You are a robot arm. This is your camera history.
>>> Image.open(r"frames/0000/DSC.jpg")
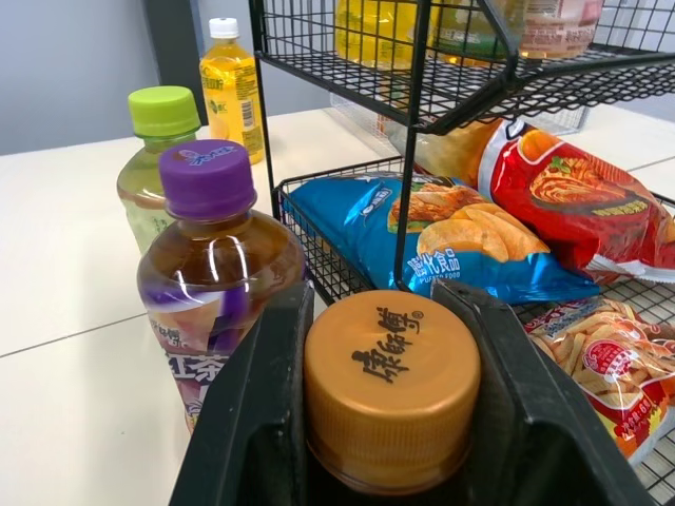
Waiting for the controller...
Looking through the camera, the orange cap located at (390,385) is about 0.063 m away.
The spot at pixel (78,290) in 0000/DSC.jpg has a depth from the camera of 0.318 m.
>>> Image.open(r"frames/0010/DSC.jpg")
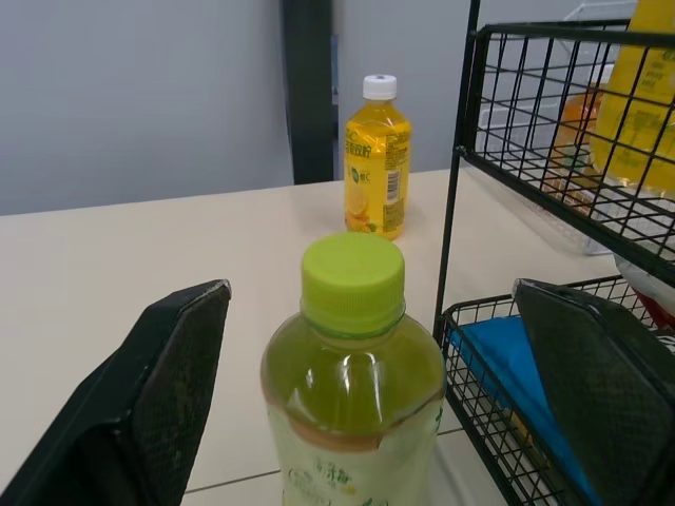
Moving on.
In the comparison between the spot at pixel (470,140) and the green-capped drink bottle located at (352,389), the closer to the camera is the green-capped drink bottle located at (352,389).
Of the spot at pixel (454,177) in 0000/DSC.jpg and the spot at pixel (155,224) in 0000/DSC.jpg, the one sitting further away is the spot at pixel (454,177) in 0000/DSC.jpg.
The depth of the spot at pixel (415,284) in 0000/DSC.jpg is 0.212 m.
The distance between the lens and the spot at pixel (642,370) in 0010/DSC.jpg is 0.061 m.
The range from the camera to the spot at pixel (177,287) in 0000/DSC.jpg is 0.142 m.
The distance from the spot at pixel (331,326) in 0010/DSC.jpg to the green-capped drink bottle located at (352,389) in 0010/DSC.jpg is 0.021 m.
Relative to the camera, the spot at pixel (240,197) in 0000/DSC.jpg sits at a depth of 0.138 m.
